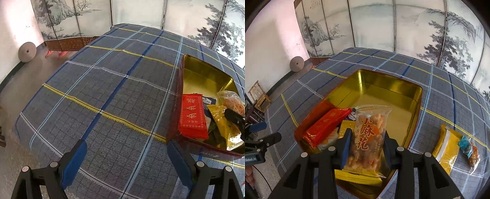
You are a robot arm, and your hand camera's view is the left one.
deeper object, the checked tablecloth near (109,99) vs the gold tin near (206,77): the gold tin
the surface at (126,60) depth estimate: 30.4 centimeters
the surface at (149,100) camera depth: 21.9 centimeters
the surface at (138,83) observed depth: 24.9 centimeters
the surface at (100,179) vs the surface at (113,51) nearer: the surface at (100,179)
the surface at (85,75) depth (from camera): 27.1 centimeters
